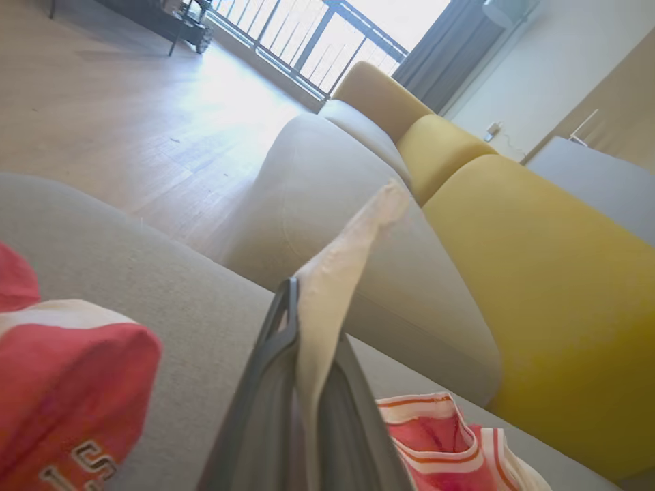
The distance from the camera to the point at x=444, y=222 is 135 centimeters.
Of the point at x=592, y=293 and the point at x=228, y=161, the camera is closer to the point at x=592, y=293.
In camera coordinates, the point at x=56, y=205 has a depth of 27 centimeters.
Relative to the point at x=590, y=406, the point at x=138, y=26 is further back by 150 centimeters.
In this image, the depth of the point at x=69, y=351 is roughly 10 centimeters.
